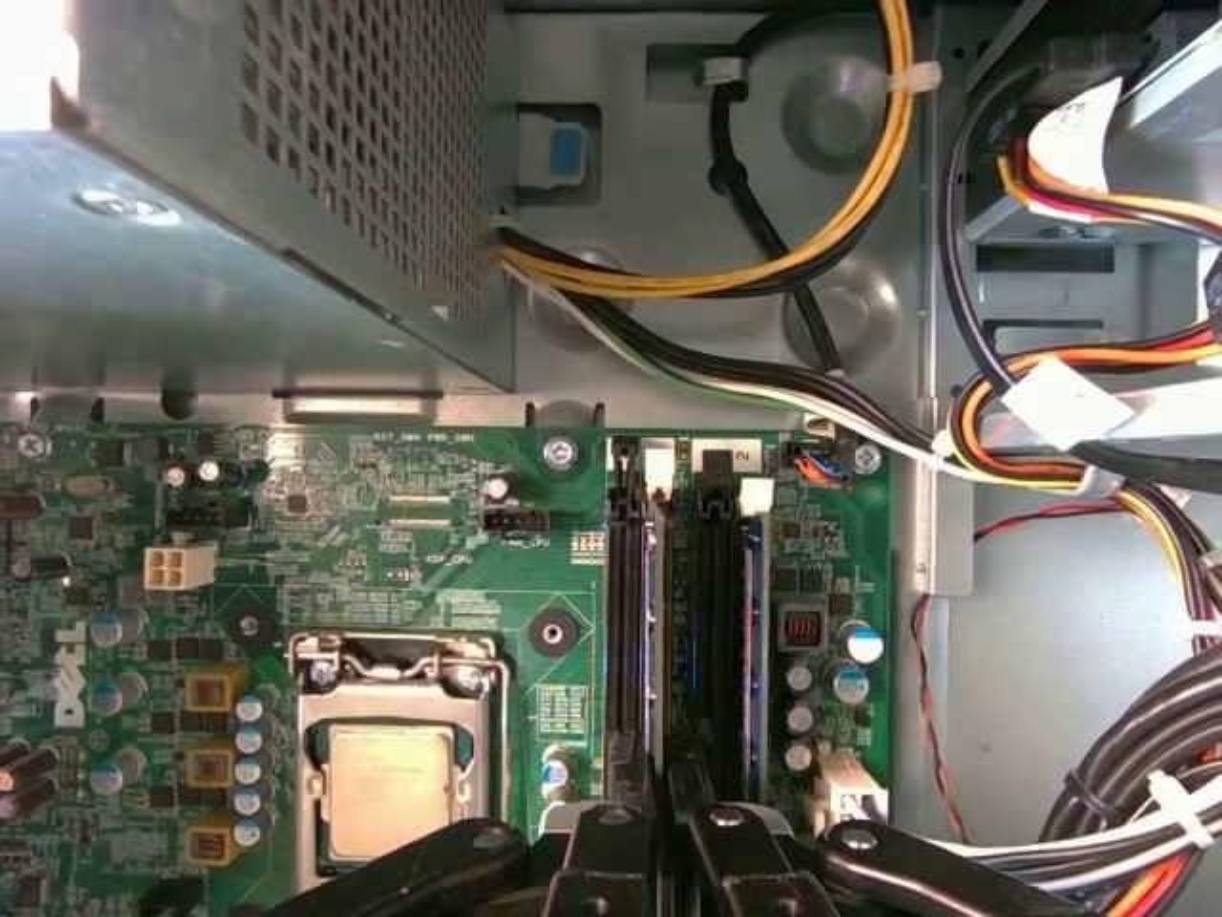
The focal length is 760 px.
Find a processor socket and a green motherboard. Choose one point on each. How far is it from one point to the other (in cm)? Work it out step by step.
Processor socket: pixel (394, 763), depth ≈ 17.8 cm
Green motherboard: pixel (422, 556), depth ≈ 18.4 cm
Difference in the image plane ≈ 4.8 cm
Depth difference = 18.4 - 17.8 = 0.6 cm
Distance = √(difference in the image plane² + depth difference²) = √(4.8² + 0.6²) = 4.8 cm
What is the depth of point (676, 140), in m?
0.192
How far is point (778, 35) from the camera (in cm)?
19.0
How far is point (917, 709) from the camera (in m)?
0.186
